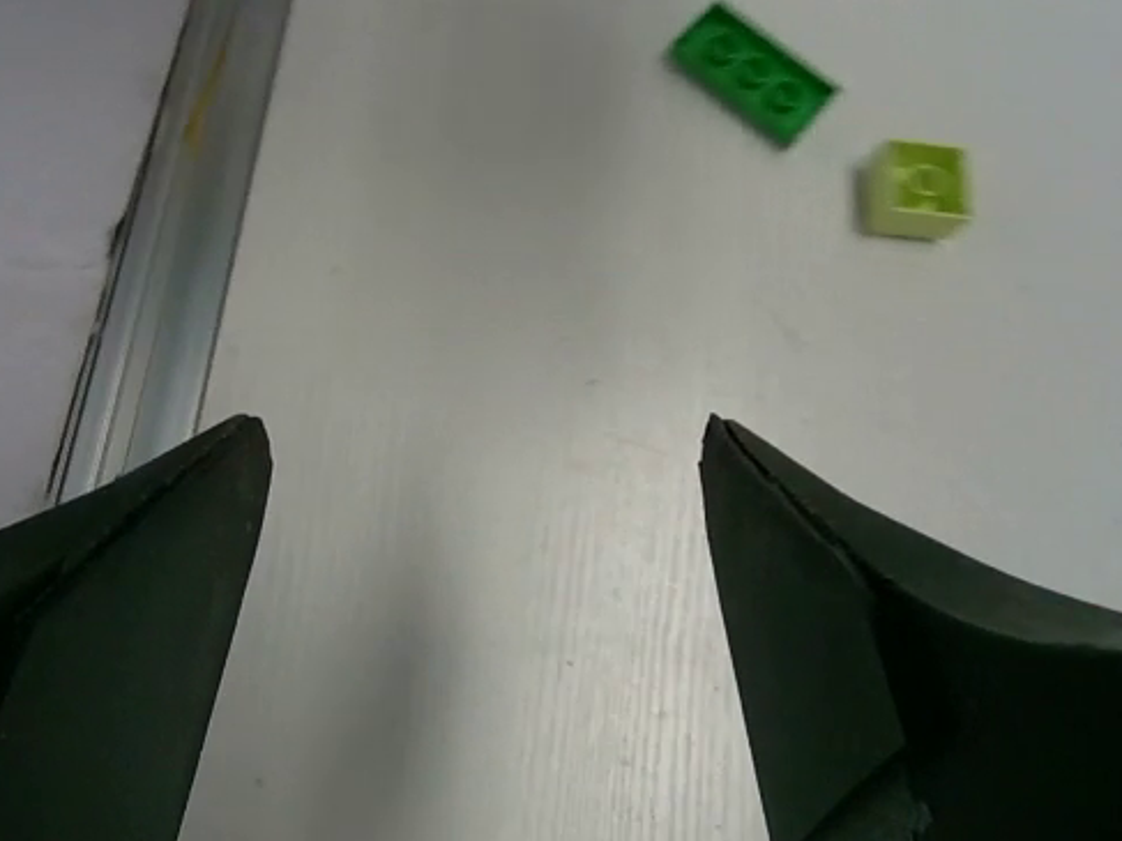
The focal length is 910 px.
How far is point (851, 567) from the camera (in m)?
0.087
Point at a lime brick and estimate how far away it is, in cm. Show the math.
Pixel: (918, 194)
Edge pixels: (866, 187), (968, 193)
Span in the image = √((968 - 866)² + (193 - 187)²) = 102 px
Physical span ≈ 3.7 cm
Depth = focal length · physical span / span in the image = 910 · 3.7 / 102 = 33.0 cm
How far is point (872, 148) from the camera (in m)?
0.369
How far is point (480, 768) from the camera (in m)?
0.281
